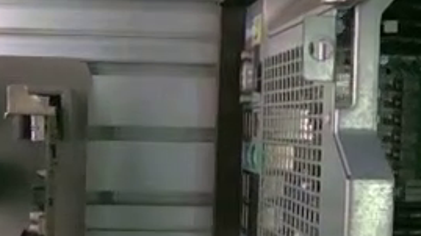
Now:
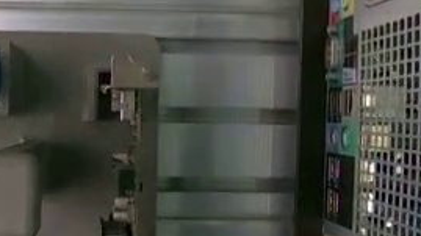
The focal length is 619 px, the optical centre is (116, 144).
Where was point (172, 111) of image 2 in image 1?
[104, 130]
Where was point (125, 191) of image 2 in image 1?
[43, 205]
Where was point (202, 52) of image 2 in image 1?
[129, 75]
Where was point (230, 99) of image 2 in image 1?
[155, 118]
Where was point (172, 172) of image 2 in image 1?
[104, 186]
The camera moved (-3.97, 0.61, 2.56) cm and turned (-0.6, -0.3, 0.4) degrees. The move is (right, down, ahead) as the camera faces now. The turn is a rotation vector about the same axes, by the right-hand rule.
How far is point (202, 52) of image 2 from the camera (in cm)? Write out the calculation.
Match in image 1: (129, 75)
Lens distortion: small
Corrected for the turn = (129, 75) rotated by (0.6, 0.3, -0.4) degrees = (132, 68)
Parallax in x = 132 - 202 = -70 px
Pixels from centre = 132 - 116 = 16 px
Depth = (focal length * move right - pixels from centre * move ahead) / parallax = (619 * (-3.97) - 16 * 2.56) / (-70) = (-2457.43 - 40.96) / (-70) = -2498.39 / (-70) = 35.7 cm
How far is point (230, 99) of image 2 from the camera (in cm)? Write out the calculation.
Match in image 1: (155, 118)
Lens distortion: small
Corrected for the turn = (155, 118) rotated by (0.6, 0.3, -0.4) degrees = (158, 111)
Parallax in x = 158 - 230 = -72 px
Pixels from centre = 158 - 116 = 42 px
Depth = (focal length * move right - pixels from centre * move ahead) / parallax = (619 * (-3.97) - 42 * 2.56) / (-72) = (-2457.43 - 107.52) / (-72) = -2564.95 / (-72) = 35.6 cm
